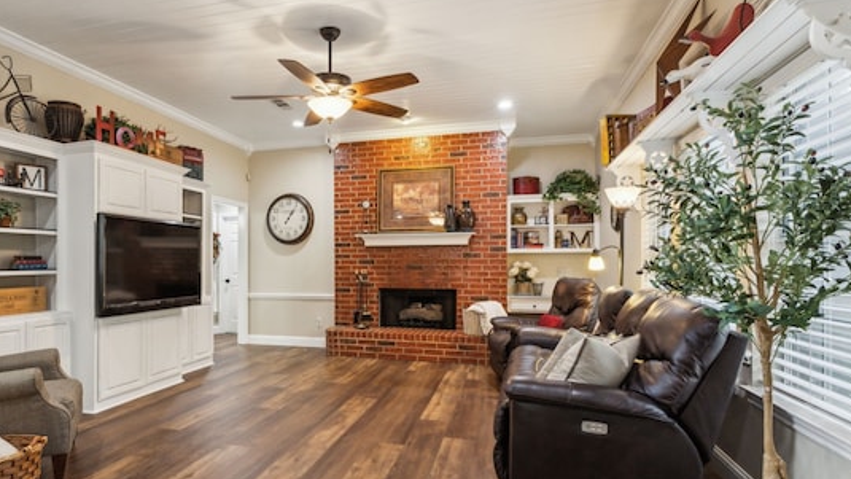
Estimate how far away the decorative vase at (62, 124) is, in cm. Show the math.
Opposite edges: (64, 100), (64, 143)
Real size ≈ 32.8 cm
Size in pixels = 143 − 100 = 43 px
Focal length ≈ 510 px
Distance = focal length × real size ÷ size in pixels = 510 × 32.8 ÷ 43 = 389.0 cm
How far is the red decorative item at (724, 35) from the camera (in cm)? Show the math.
Opposite edges: (689, 42), (753, 7)
Real size ≈ 33.6 cm
Size in pixels = √((753 − 689)² + (42 − 7)²) = 73 px
Distance = focal length × real size ÷ size in pixels = 510 × 33.6 ÷ 73 = 234.7 cm
